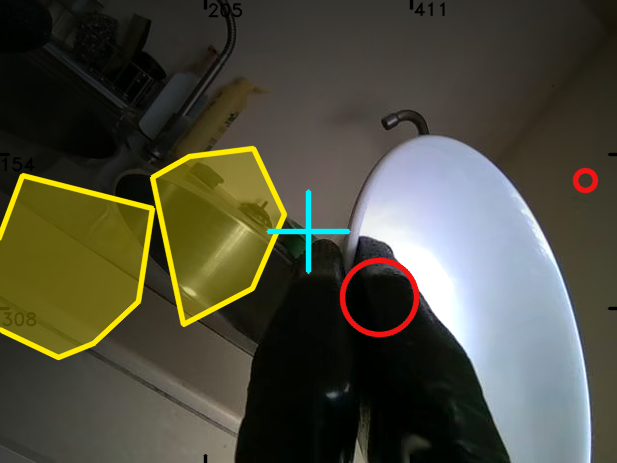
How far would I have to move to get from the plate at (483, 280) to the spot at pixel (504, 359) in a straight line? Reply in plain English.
About 4 centimetres.
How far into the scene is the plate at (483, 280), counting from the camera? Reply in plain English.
It's roughly 18 centimetres from the lens.
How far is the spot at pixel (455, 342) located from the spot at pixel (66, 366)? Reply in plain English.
The distance is about 20 centimetres.
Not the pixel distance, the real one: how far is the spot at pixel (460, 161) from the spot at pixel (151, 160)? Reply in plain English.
Around 54 centimetres, point to point.
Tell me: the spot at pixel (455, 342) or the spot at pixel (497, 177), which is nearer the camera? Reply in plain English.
The closer one is the spot at pixel (455, 342).
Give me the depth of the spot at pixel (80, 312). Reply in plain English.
Its depth is about 20 centimetres.
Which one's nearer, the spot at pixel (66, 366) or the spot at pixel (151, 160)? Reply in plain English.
The spot at pixel (66, 366) is closest.
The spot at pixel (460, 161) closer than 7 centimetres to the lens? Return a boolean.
false
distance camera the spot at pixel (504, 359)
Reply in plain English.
About 18 centimetres.
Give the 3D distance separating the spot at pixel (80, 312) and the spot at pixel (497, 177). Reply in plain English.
Estimated: 21 centimetres.
